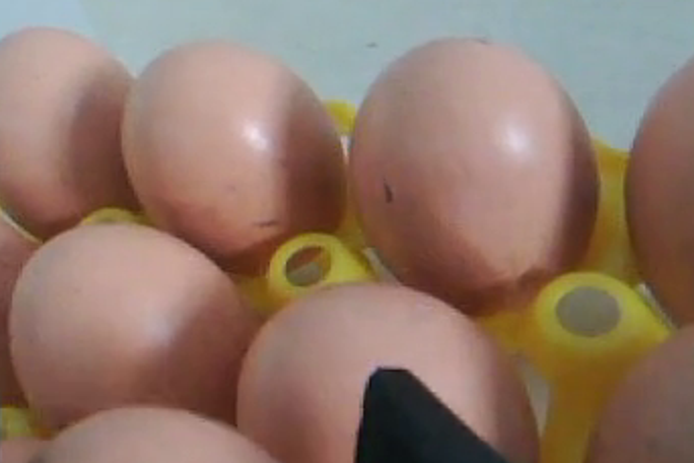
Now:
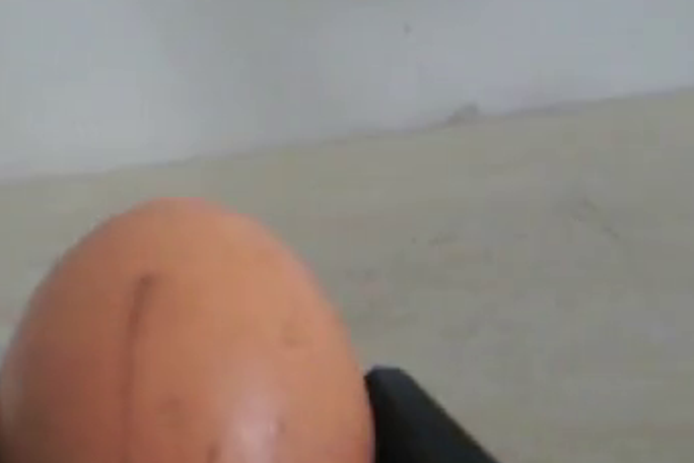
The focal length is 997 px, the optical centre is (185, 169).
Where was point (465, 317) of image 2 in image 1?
out of view
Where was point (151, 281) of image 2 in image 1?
moved
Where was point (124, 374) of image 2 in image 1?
moved
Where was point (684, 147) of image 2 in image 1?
out of view
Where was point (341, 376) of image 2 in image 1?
moved
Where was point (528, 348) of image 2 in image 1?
out of view
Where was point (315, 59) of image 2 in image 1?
out of view
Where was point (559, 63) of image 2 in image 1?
out of view
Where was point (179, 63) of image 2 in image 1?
out of view
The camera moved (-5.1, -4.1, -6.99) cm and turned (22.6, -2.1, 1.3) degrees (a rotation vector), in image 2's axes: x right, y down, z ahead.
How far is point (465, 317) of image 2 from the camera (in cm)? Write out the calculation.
Match in image 1: out of view, so can't triangulate
Depth by eye ≈ 45.0 cm
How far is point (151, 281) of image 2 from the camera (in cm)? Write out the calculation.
Match in image 1: it moved, so can't triangulate
Depth by eye ≈ 9.8 cm
